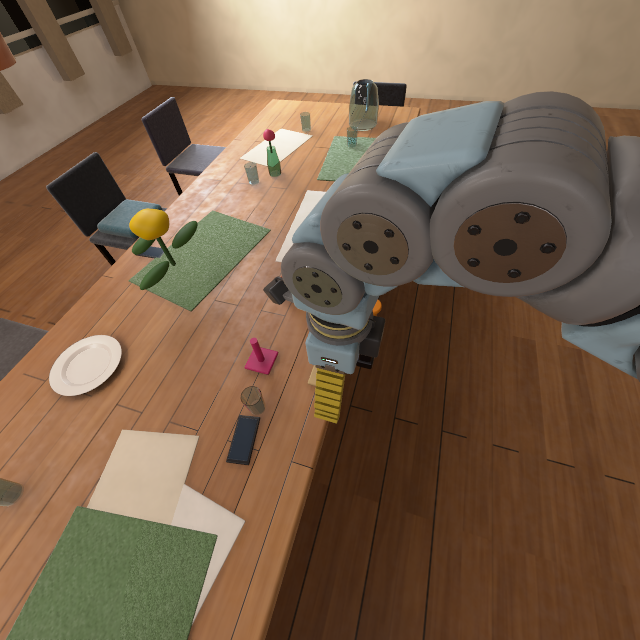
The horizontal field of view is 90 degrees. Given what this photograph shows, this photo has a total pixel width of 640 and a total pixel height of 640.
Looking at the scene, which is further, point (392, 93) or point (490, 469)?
point (392, 93)

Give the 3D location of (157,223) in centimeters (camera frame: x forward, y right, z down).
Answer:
(110.2, -56.6, -33.6)

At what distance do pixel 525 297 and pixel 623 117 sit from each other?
5.556 meters

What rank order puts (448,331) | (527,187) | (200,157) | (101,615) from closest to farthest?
(527,187)
(101,615)
(448,331)
(200,157)

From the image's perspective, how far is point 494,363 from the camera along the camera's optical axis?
1.974 metres

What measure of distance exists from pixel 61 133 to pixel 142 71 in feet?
6.266

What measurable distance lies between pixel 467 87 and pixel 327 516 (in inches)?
204.37

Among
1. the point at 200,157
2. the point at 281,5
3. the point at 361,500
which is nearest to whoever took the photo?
the point at 361,500

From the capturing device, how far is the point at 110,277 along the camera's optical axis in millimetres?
1502

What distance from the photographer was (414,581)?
4.534ft

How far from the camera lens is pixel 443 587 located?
136.5 centimetres

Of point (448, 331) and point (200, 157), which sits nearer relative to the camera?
point (448, 331)

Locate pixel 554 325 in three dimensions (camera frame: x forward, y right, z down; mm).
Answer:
(2112, 1564, 37)

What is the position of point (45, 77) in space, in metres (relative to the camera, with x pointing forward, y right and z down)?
(3.944, -3.419, -3.020)

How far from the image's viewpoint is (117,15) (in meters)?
4.423

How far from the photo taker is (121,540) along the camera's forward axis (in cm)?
86.7

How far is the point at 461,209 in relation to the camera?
0.476 feet

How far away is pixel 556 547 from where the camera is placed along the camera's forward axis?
1.423 meters

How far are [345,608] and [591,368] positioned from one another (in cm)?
188.5

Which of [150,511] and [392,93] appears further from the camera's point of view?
[392,93]

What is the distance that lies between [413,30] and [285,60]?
1.787 meters

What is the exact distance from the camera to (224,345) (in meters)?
1.235

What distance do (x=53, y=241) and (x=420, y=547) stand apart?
3780mm
